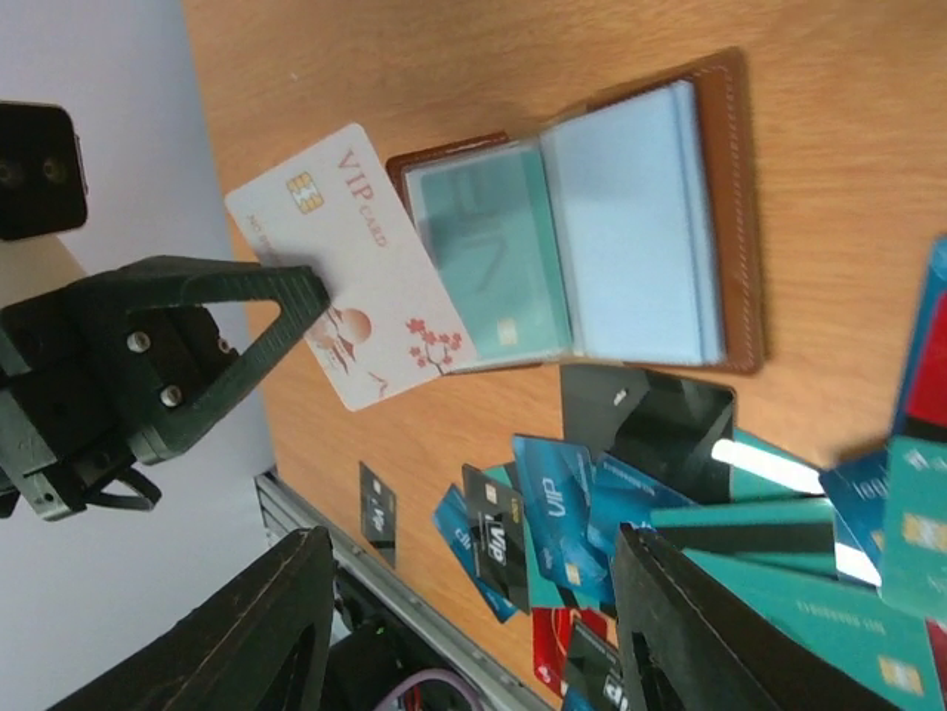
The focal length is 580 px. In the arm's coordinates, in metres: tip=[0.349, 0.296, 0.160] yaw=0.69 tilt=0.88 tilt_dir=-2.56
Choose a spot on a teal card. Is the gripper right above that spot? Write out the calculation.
Teal card: pixel (915, 511)
Going straight down, the gripper lands at: (832, 352)
Gap right in the image ≈ 0.033 m
Gap up in the image ≈ -0.038 m
Image right, in the arm's axes = (cos(yaw), sin(yaw)) = (cos(0.69), sin(0.69)) = (0.771, 0.637)
Image up, in the arm's axes = (-sin(yaw), cos(yaw)) = (-0.637, 0.771)
Move = gap right × image right + gap up × image up = 0.033 × (0.771, 0.637) + (-0.038) × (-0.637, 0.771) = (0.050, -0.008) m
Target = tip + move = (0.349, 0.296) + (0.050, -0.008) = (0.399, 0.288) m
Length of the move = √(0.050² + (-0.008)²) = 0.051 m
Lined up (within 0.02 m)? 0.051 ≥ 0.02, so no
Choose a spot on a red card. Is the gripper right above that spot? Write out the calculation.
Red card: pixel (554, 622)
Going straight down, the gripper lands at: (832, 352)
Gap right in the image ≈ -0.108 m
Gap up in the image ≈ -0.201 m
Image right, in the arm's axes = (cos(yaw), sin(yaw)) = (cos(0.69), sin(0.69)) = (0.771, 0.637)
Image up, in the arm's axes = (-sin(yaw), cos(yaw)) = (-0.637, 0.771)
Move = gap right × image right + gap up × image up = -0.108 × (0.771, 0.637) + (-0.201) × (-0.637, 0.771) = (0.045, -0.224) m
Target = tip + move = (0.349, 0.296) + (0.045, -0.224) = (0.394, 0.072) m
Length of the move = √(0.045² + (-0.224)²) = 0.228 m
Lined up (within 0.02 m)? 0.228 ≥ 0.02, so no
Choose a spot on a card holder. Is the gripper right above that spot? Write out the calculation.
Card holder: pixel (718, 74)
Going straight down, the gripper lands at: (832, 352)
Gap right in the image ≈ -0.049 m
Gap up in the image ≈ 0.082 m
Image right, in the arm's axes = (cos(yaw), sin(yaw)) = (cos(0.69), sin(0.69)) = (0.771, 0.637)
Image up, in the arm's axes = (-sin(yaw), cos(yaw)) = (-0.637, 0.771)
Move = gap right × image right + gap up × image up = -0.049 × (0.771, 0.637) + 0.082 × (-0.637, 0.771) = (-0.090, 0.032) m
Target = tip + move = (0.349, 0.296) + (-0.090, 0.032) = (0.259, 0.328) m
Length of the move = √((-0.090)² + 0.032²) = 0.096 m
Lined up (within 0.02 m)? 0.096 ≥ 0.02, so no
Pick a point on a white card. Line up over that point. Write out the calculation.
White card: pixel (327, 211)
Going straight down, the gripper lands at: (832, 352)
Gap right in the image ≈ -0.117 m
Gap up in the image ≈ 0.041 m
Image right, in the arm's axes = (cos(yaw), sin(yaw)) = (cos(0.69), sin(0.69)) = (0.771, 0.637)
Image up, in the arm's axes = (-sin(yaw), cos(yaw)) = (-0.637, 0.771)
Move = gap right × image right + gap up × image up = -0.117 × (0.771, 0.637) + 0.041 × (-0.637, 0.771) = (-0.116, -0.043) m
Target = tip + move = (0.349, 0.296) + (-0.116, -0.043) = (0.233, 0.253) m
Length of the move = √((-0.116)² + (-0.043)²) = 0.124 m
Already lined up (within 0.02 m)? 0.124 ≥ 0.02, so no
